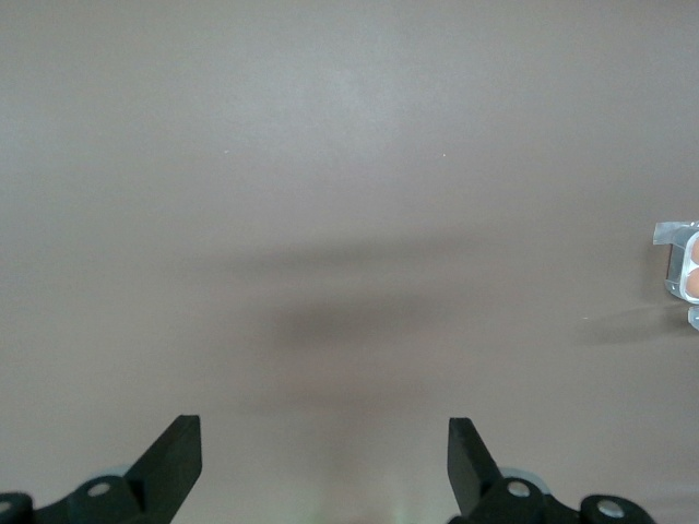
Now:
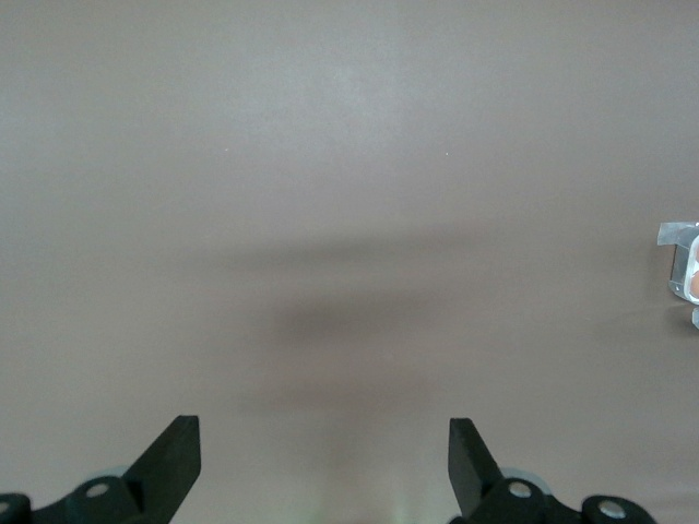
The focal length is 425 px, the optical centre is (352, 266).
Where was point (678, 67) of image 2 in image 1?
[672, 68]
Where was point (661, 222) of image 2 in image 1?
[657, 222]
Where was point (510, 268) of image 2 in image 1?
[507, 267]
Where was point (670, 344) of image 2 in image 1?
[666, 343]
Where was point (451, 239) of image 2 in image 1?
[449, 239]
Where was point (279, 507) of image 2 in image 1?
[278, 507]
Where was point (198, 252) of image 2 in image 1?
[198, 253]
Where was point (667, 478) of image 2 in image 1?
[666, 477]
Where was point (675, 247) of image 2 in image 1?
[671, 246]
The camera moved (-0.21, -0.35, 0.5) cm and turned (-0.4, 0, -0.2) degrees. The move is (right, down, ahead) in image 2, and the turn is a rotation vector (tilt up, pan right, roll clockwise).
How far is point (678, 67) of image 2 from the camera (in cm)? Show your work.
In image 1: (672, 68)
Lens distortion: small
Corrected for the turn = (672, 68) rotated by (0.4, 0, 0.2) degrees = (674, 66)
Parallax in x = 674 - 678 = -4 px, too small to triangulate
Depth ≈ 51.3 cm
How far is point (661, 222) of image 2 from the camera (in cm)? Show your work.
In image 1: (657, 222)
Lens distortion: small
Corrected for the turn = (657, 222) rotated by (0.4, 0, 0.2) degrees = (657, 220)
Parallax in x = 657 - 661 = -4 px, too small to triangulate
Depth ≈ 56.3 cm
